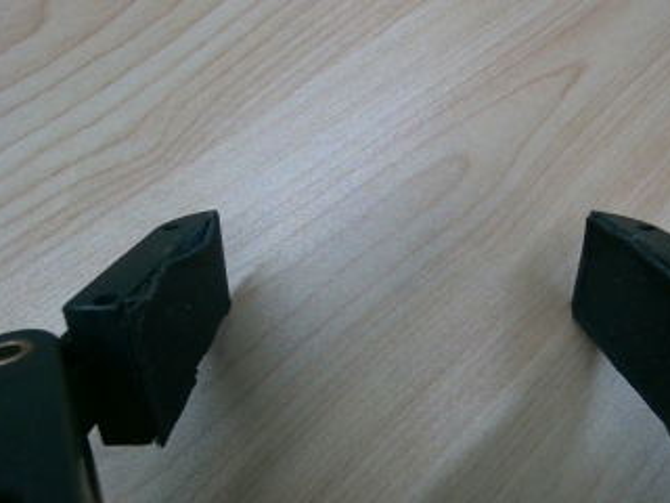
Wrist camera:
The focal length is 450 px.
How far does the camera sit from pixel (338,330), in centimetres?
About 10.0 centimetres
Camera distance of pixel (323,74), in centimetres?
About 12.9 centimetres
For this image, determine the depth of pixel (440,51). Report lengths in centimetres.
About 13.0 centimetres
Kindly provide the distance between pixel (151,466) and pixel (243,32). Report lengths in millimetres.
About 117 millimetres
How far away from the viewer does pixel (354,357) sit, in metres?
About 0.097 metres
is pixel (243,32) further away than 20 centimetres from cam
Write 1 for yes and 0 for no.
0
